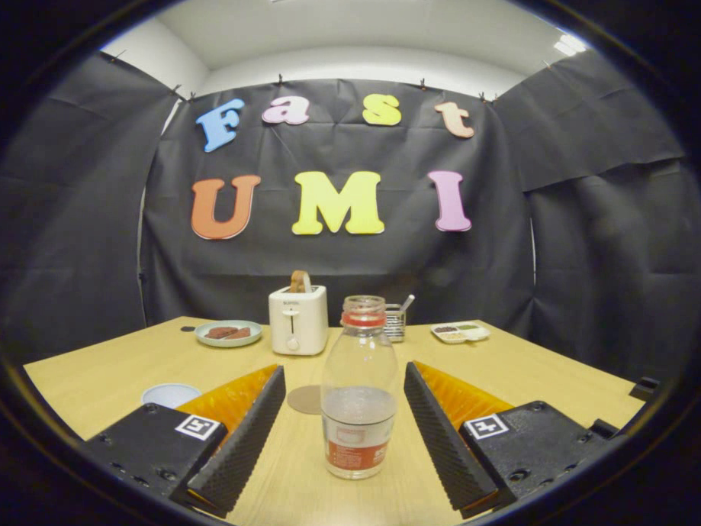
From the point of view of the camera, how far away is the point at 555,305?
76.6 cm

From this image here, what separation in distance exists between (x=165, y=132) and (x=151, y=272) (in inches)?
35.63

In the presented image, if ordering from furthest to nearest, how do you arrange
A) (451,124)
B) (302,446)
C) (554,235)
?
(451,124) → (554,235) → (302,446)

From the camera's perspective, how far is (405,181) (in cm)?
93.6

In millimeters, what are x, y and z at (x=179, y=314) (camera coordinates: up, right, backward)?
(-252, -740, -881)

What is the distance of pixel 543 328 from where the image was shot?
31.97 inches

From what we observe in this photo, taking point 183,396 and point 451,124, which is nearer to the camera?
point 183,396

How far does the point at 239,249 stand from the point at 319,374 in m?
0.663

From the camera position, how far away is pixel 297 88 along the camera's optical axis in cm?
98.8

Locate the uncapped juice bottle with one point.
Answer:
(358, 398)

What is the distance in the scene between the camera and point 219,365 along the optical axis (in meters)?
0.429

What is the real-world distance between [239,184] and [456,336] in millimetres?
1008

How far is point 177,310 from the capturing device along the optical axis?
2.893ft

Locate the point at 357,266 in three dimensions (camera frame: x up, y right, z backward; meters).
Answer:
(-0.012, 0.024, -0.884)

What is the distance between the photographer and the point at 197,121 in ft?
3.149

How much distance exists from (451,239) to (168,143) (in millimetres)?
1497

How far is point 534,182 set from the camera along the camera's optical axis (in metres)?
0.859

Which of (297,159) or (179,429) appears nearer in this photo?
(179,429)
